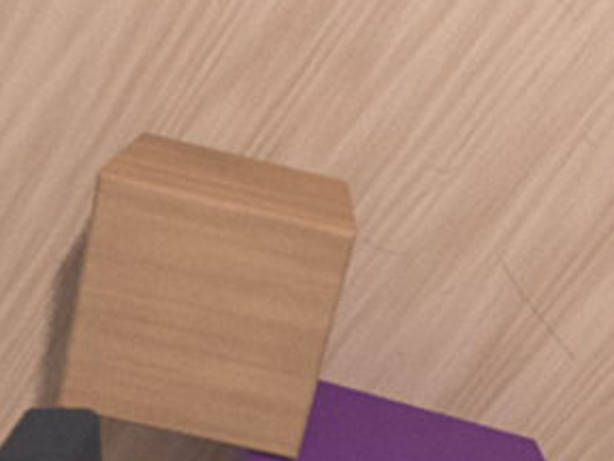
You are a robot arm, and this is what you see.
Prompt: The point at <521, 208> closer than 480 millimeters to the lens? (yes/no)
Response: Yes.

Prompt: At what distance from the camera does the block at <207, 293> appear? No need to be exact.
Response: 191 millimeters.

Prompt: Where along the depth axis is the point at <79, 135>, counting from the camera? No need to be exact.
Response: 239 millimeters.

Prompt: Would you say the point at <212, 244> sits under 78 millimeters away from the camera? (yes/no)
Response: No.

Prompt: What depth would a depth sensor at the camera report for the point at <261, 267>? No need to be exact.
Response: 190 millimeters.

